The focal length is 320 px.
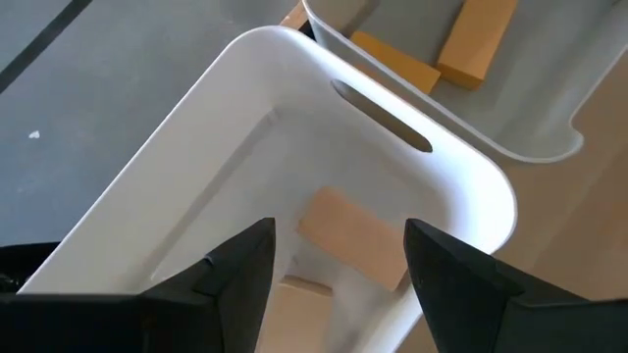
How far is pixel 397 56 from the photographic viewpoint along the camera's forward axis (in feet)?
0.66

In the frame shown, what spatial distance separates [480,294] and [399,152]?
11.8 cm

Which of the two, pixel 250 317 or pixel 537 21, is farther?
pixel 537 21

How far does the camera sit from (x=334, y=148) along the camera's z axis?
21.0cm

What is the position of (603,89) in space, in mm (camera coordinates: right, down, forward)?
(186, -58, 203)

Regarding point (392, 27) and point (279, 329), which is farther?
point (392, 27)

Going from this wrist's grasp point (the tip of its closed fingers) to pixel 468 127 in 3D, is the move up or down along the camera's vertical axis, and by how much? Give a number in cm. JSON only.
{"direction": "up", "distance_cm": 4.0}

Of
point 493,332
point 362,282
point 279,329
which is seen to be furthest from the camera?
point 362,282

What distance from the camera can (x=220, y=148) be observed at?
0.616ft

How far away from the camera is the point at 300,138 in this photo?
8.37 inches

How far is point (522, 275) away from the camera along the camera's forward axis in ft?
0.22

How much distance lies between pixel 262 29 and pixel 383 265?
0.422 feet

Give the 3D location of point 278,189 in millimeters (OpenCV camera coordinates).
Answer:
(-25, 7, 208)

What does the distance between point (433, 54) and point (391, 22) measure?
3.8 centimetres

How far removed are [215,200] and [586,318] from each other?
196mm

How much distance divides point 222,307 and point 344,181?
15.2 centimetres

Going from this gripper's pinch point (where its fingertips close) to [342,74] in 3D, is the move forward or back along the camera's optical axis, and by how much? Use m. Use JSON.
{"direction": "forward", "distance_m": 0.032}

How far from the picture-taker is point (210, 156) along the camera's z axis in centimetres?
18.5

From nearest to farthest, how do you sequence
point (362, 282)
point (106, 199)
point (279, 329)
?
point (106, 199) → point (279, 329) → point (362, 282)

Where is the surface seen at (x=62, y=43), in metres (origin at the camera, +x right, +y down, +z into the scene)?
(-0.204, -0.109, 0.253)

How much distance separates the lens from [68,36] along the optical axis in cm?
25.4

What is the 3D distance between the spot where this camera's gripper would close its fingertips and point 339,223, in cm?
6.3

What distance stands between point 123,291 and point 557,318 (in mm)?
221

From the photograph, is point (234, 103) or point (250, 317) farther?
point (234, 103)

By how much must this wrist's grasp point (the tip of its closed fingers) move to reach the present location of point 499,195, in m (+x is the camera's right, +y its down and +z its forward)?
(0.062, -0.013, 0.014)

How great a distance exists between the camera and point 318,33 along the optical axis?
14.6 cm

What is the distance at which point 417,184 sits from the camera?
19.8 cm
